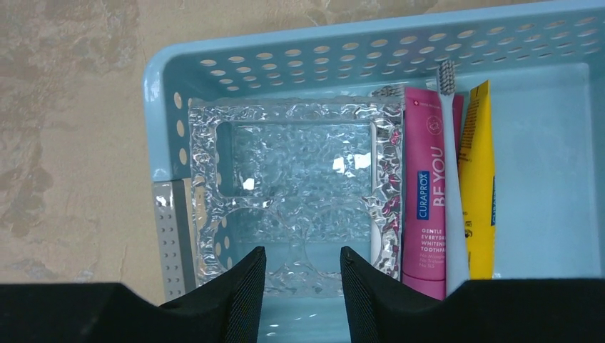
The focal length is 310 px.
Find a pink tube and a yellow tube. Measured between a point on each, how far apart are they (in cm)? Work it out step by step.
Pink tube: pixel (426, 193), depth ≈ 20.2 cm
Yellow tube: pixel (476, 193), depth ≈ 19.4 cm
Offset in the image plane ≈ 2.8 cm
Depth offset = 20.2 - 19.4 = 0.8 cm
Total distance = √(offset in the image plane² + depth offset²) = √(2.8² + 0.8²) = 2.9 cm
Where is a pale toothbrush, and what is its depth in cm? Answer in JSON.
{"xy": [451, 179], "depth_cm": 19.8}
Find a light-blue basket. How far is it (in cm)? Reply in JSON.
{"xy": [357, 50], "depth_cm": 16.5}
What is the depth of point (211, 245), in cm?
15.6
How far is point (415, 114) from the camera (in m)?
0.209
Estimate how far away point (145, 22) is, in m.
0.232
